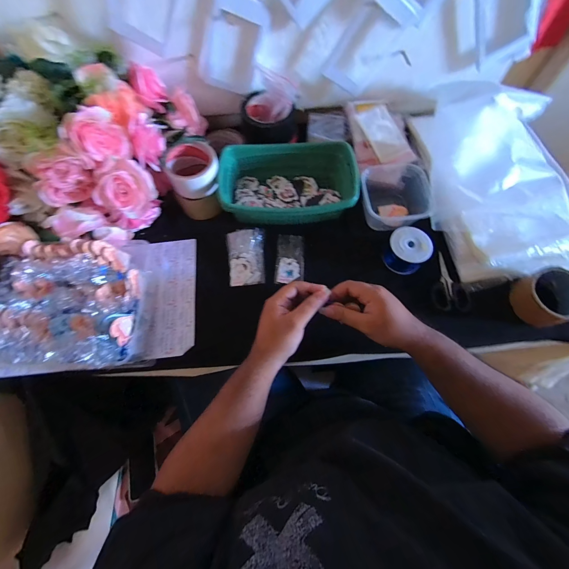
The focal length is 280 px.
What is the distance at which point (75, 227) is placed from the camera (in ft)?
1.494

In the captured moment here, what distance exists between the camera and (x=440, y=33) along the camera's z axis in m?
0.497

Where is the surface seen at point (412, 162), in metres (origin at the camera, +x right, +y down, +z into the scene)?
(0.240, -0.228, 0.524)

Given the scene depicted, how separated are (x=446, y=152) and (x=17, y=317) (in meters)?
0.749

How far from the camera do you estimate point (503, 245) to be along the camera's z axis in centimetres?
47.3

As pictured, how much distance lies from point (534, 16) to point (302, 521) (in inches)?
31.95

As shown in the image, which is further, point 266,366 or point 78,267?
point 78,267

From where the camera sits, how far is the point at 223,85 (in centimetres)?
53.0

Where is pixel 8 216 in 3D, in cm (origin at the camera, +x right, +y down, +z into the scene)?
(-43.6, -10.7, 44.1)

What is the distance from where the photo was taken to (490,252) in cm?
47.8

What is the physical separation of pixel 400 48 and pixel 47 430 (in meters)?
0.933

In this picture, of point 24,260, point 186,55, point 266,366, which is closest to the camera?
point 266,366

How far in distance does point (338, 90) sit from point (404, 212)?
274mm

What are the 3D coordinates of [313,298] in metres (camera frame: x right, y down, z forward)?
(0.040, 0.019, 0.384)

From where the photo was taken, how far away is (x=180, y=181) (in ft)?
1.581

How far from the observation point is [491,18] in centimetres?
47.4

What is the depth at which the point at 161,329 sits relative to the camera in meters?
0.473

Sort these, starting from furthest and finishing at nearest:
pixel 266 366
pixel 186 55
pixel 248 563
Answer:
pixel 186 55, pixel 266 366, pixel 248 563

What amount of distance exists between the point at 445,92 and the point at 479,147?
16.0 cm

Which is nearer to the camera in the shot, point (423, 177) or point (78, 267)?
point (78, 267)

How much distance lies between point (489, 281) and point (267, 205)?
41.6 cm

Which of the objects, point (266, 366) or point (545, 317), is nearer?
point (266, 366)

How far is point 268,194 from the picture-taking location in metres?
0.558
